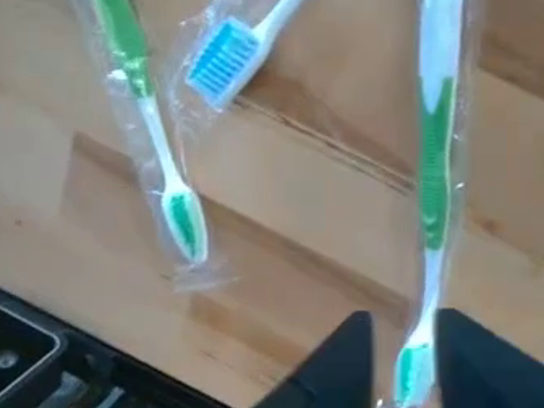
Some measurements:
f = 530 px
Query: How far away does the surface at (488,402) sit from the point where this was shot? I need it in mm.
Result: It's roughly 68 millimeters from the lens.
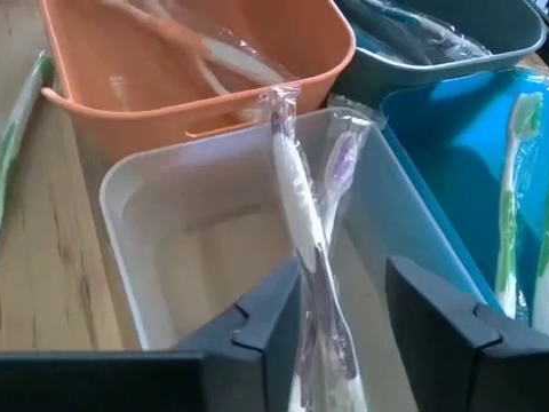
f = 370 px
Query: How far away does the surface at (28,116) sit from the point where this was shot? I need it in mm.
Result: It's roughly 237 millimeters from the lens.
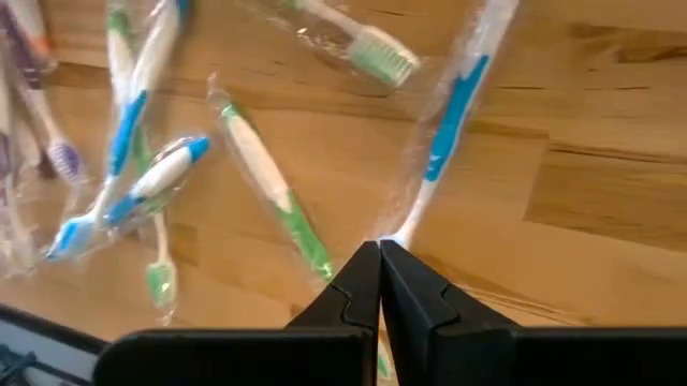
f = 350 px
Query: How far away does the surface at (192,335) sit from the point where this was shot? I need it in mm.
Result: It's roughly 35 millimeters from the lens.
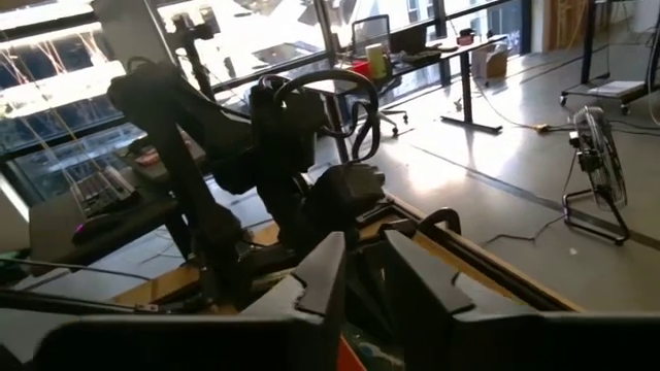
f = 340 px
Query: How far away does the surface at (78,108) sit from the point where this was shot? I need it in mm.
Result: It's roughly 2929 millimeters from the lens.
